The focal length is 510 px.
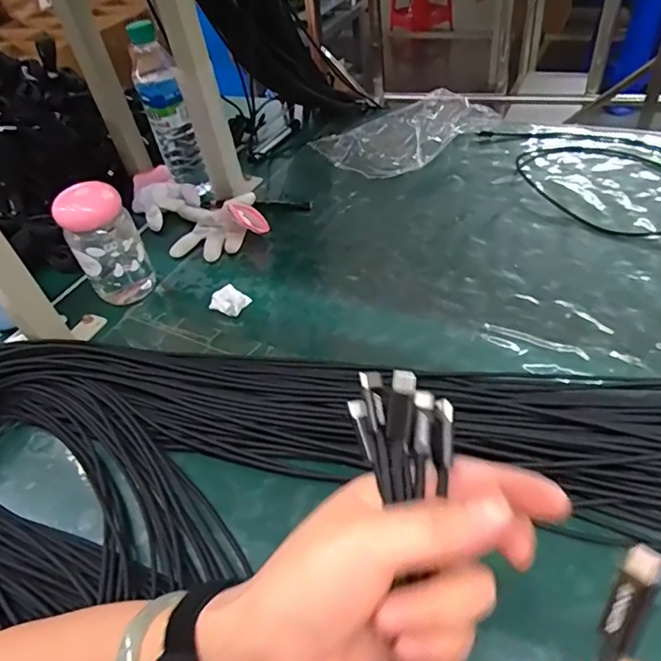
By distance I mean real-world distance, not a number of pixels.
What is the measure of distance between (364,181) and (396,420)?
1.941ft

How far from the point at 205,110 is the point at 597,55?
2.059 metres

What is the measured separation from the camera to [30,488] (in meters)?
0.445

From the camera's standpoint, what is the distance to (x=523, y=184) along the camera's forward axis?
0.698 meters

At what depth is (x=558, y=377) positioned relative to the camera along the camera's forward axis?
460 mm

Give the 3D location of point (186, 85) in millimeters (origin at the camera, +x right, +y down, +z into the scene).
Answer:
(-182, -310, 646)

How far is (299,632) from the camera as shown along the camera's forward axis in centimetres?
16.8

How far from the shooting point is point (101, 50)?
72.3 centimetres

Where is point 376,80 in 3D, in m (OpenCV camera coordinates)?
(0.213, -1.153, 2.353)

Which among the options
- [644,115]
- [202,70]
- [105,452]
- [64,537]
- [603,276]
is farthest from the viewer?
[644,115]

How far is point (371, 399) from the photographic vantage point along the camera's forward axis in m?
0.211

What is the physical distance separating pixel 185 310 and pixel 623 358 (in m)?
0.458

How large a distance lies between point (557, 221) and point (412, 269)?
0.197m

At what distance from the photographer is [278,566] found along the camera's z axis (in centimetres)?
19.0

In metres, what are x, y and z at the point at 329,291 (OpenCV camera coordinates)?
(-0.001, -0.046, 0.593)

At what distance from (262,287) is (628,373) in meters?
0.392

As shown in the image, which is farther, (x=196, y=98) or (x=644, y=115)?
(x=644, y=115)

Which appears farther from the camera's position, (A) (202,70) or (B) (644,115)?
(B) (644,115)

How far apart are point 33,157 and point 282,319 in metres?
0.465

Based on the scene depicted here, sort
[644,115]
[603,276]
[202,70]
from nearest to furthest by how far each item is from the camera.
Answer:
[603,276] → [202,70] → [644,115]

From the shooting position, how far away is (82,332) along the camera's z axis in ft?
1.924

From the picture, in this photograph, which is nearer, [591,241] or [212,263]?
[591,241]

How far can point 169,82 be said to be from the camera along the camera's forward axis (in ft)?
2.322
